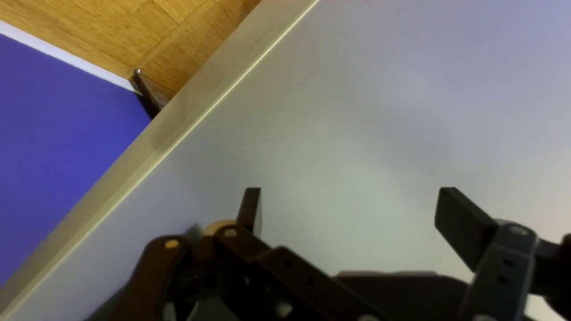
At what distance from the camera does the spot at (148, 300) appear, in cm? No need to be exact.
8 cm
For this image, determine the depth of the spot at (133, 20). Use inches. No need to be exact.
67 in
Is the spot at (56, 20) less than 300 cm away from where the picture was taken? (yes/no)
Yes
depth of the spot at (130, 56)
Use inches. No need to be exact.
75 in
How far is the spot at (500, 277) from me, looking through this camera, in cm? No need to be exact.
9 cm
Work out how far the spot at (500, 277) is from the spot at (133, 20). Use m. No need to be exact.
2.00 m
